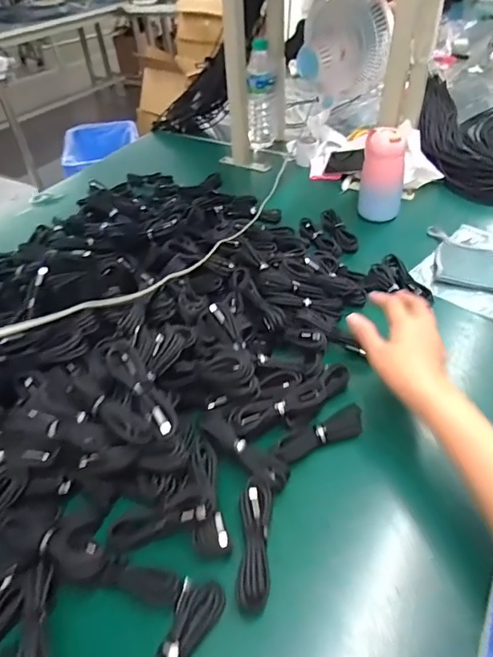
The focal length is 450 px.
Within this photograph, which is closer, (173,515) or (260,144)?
(173,515)

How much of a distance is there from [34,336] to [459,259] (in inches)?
24.22

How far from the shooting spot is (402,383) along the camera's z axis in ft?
1.406

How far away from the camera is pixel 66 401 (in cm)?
45.8

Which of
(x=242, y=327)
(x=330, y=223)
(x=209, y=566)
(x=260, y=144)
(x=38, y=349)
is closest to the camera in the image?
(x=209, y=566)

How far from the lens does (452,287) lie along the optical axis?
2.180 ft

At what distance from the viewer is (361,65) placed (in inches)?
37.02

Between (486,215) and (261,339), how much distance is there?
527 mm

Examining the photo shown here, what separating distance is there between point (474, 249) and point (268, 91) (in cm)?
59.8

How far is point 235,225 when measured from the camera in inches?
32.09

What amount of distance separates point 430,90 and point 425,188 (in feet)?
1.836

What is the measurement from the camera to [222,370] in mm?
478

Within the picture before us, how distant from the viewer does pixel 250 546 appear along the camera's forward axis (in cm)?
39.5

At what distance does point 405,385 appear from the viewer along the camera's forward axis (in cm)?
42.6

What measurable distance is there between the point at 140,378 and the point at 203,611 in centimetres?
22.0

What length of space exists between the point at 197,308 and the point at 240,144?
597 mm

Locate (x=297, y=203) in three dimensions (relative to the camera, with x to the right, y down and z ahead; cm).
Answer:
(10.4, -25.5, 91.3)

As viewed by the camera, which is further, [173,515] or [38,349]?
[38,349]

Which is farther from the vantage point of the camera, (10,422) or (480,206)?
(480,206)

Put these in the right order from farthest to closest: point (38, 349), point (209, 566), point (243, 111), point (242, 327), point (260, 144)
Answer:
point (260, 144), point (243, 111), point (242, 327), point (38, 349), point (209, 566)

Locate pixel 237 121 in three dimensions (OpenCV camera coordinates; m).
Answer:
(-0.020, -0.450, 0.972)

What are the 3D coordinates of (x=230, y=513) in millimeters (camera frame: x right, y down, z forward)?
(-16, 184, 444)

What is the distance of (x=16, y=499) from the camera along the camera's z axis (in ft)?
1.400
